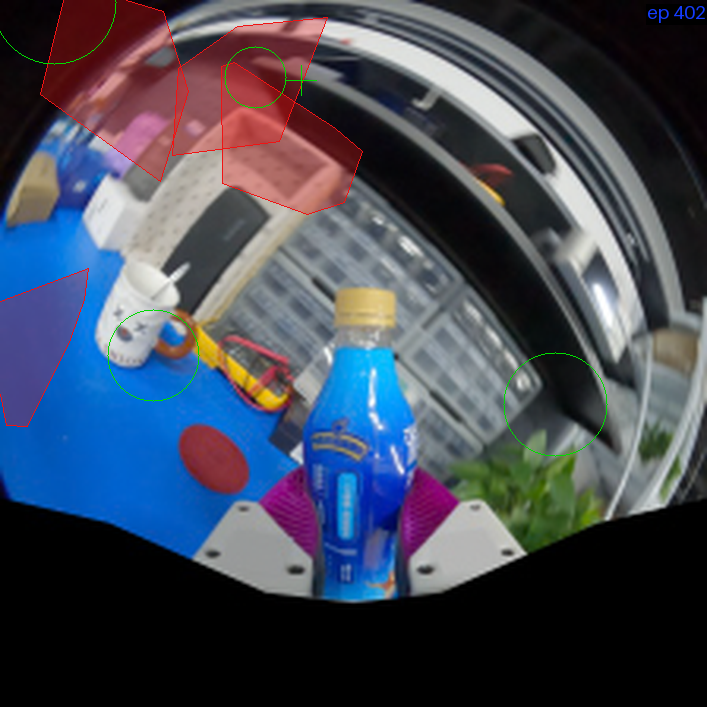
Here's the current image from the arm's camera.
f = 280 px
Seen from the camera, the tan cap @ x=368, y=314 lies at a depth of 0.107 meters.
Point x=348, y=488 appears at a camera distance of 0.098 meters.
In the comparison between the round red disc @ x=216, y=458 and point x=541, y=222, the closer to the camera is the round red disc @ x=216, y=458.
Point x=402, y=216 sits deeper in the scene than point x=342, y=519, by 0.474 meters.
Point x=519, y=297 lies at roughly 0.440 meters from the camera.
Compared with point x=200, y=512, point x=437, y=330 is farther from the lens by 0.285 meters.
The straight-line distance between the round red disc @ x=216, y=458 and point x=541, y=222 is 0.725 meters.
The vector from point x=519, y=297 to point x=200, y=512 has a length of 0.566 meters.
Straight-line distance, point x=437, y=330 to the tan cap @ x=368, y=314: 0.389 meters.
